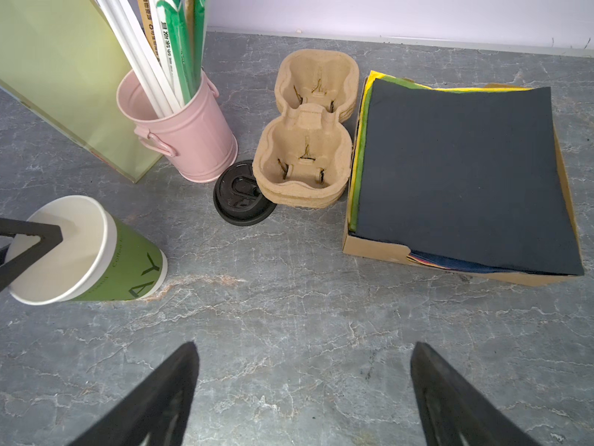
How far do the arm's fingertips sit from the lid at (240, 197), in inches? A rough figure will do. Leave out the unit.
10

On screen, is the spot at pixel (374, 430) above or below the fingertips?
below

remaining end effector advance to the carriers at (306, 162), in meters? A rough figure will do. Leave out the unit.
0.25

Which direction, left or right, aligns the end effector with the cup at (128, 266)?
left

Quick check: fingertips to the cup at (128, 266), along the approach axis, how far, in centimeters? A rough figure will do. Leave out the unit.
13

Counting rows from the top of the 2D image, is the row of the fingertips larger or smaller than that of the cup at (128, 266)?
larger

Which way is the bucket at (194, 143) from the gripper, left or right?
left

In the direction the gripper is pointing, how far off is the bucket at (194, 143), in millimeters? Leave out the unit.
233

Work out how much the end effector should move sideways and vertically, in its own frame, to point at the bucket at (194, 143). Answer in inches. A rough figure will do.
left by 5 / up by 1

